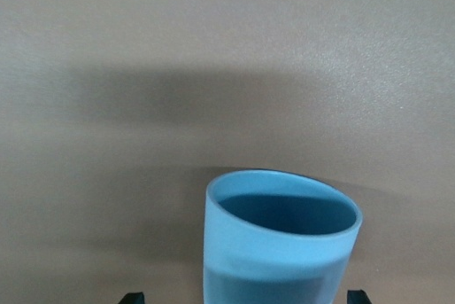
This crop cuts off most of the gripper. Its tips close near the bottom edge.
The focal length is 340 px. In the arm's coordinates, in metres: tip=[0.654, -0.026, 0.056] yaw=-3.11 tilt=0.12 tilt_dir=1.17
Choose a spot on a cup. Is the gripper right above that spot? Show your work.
Cup: at (276, 268)
Where the gripper would land: (246, 297)
Error right in the image ~ 0.015 m
Error up in the image ~ 0.023 m
Image right, in the arm's axes = (cos(yaw), sin(yaw)) = (cos(-3.11), sin(-3.11)) = (-1.000, -0.032)
Image up, in the arm's axes = (-sin(yaw), cos(yaw)) = (0.032, -1.000)
Move = error right * image right + error up * image up = 0.015 * (-1.000, -0.032) + 0.023 * (0.032, -1.000) = (-0.014, -0.023) m
Target = tip + move = (0.654, -0.026) + (-0.014, -0.023) = (0.640, -0.049) m
Distance to move = sqrt((-0.014)**2 + (-0.023)**2) = 0.027 m
Lined up (within 0.02 m)? 0.027 >= 0.02, so no
